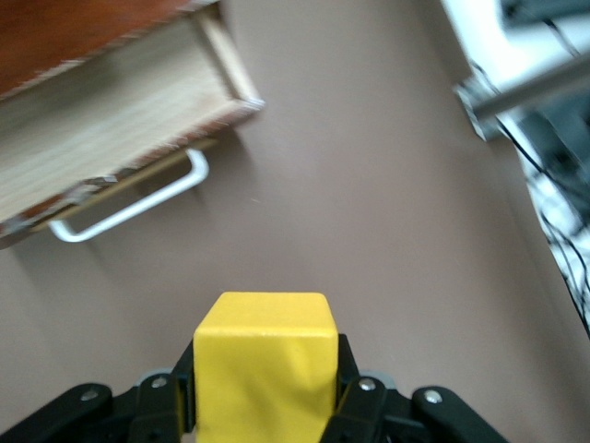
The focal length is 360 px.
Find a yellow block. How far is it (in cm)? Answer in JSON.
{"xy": [267, 345], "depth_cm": 12.0}
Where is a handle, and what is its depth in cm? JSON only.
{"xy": [60, 228], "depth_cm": 36.5}
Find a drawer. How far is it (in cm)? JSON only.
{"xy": [95, 122], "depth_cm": 38.8}
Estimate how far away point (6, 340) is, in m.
0.506
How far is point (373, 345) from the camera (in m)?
0.574
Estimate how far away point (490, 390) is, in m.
0.604
